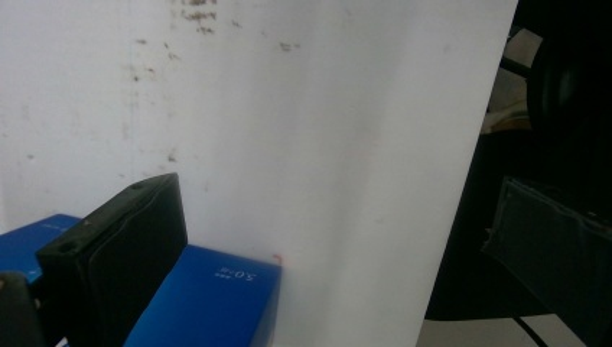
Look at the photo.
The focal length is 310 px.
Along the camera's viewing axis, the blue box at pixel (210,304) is 0.24 metres out.
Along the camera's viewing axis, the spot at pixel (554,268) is 0.07 metres out.
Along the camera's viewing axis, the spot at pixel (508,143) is 0.55 metres out.
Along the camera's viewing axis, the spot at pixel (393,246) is 0.28 metres out.
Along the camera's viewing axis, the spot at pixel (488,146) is 0.55 metres out.
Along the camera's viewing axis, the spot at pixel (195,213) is 0.30 metres out.
